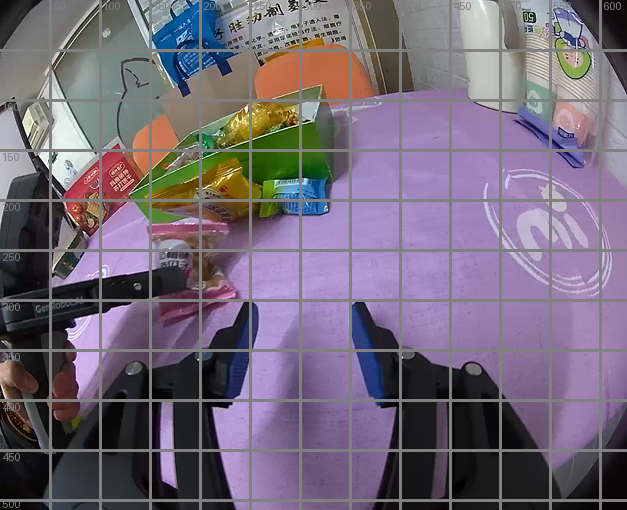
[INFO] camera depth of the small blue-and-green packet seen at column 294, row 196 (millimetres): 211
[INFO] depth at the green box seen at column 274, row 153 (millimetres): 219
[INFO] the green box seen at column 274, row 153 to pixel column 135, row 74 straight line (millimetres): 1345
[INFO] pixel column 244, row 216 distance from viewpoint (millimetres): 241
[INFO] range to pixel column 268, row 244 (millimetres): 207
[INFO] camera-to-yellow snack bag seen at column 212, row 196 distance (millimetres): 174
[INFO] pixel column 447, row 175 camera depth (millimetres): 193
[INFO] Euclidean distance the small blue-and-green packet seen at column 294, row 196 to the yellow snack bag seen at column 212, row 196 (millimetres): 73
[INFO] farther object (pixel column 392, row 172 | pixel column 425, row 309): pixel column 392, row 172
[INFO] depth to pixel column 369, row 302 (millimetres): 141
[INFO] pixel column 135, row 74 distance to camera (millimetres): 799
